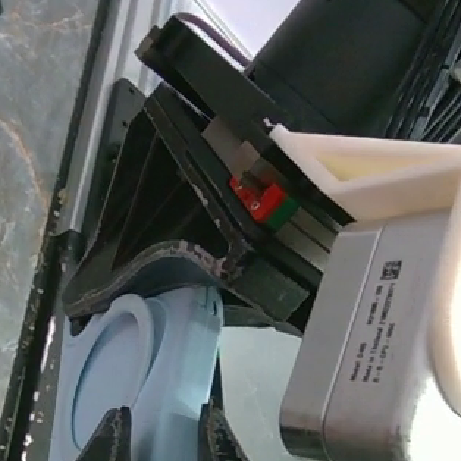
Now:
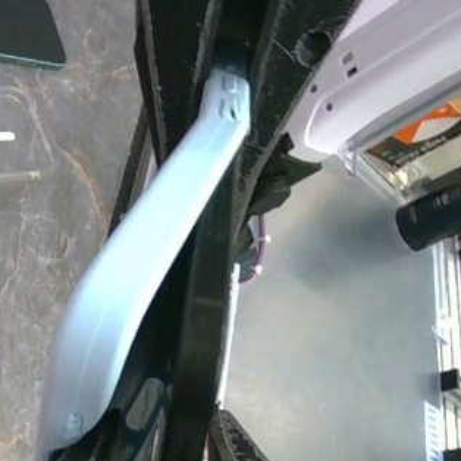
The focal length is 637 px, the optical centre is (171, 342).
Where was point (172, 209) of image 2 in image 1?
moved
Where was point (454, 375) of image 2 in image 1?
hidden
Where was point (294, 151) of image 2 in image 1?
hidden
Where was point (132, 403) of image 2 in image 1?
moved
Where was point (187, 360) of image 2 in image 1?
moved
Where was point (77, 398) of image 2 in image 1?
moved
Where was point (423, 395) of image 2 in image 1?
hidden
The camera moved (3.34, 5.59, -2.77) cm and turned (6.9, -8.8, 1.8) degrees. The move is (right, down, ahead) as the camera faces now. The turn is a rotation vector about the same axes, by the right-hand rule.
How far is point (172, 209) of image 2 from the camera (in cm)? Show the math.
Match in image 1: it moved, so can't triangulate
Depth by eye: about 12.3 cm
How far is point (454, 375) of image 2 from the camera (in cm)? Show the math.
Match in image 1: hidden, so can't triangulate
Depth by eye: about 84.4 cm
